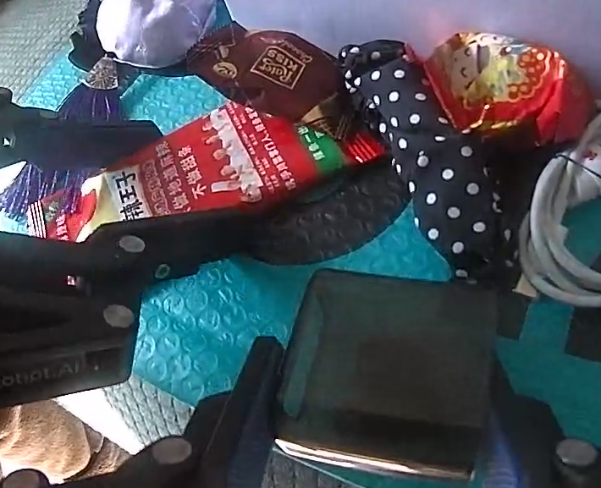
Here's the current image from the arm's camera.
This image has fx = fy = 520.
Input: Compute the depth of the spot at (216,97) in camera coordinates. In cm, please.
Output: Its depth is about 21.9cm.
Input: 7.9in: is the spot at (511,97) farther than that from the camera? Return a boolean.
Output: false
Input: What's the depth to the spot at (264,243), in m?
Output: 0.171m.
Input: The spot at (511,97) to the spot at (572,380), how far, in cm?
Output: My estimate is 8.3cm.
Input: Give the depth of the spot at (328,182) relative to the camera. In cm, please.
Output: Around 17.6cm.
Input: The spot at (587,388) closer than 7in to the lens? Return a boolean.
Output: true
